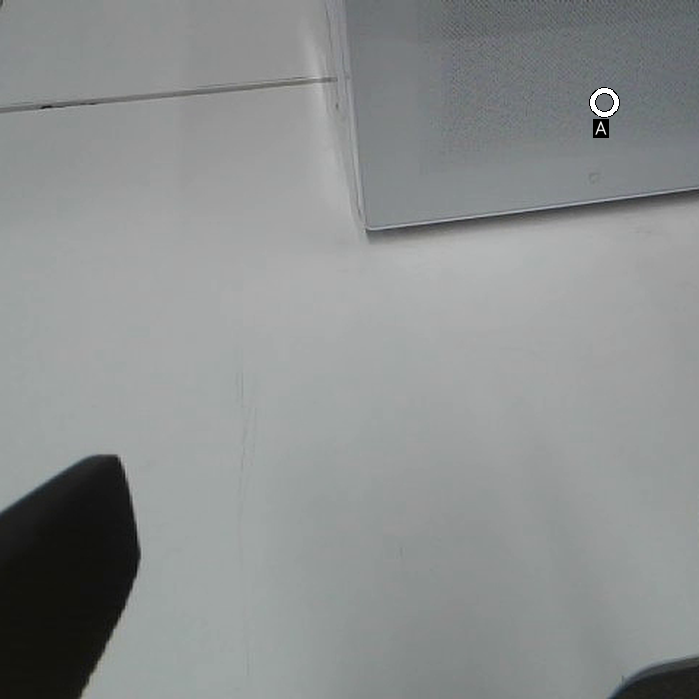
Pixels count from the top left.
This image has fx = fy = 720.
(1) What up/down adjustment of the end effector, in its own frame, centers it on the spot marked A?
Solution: Around 3.5cm up, I think.
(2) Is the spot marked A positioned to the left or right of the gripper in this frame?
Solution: That's right.
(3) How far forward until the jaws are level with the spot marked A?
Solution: It's 40.1cm.
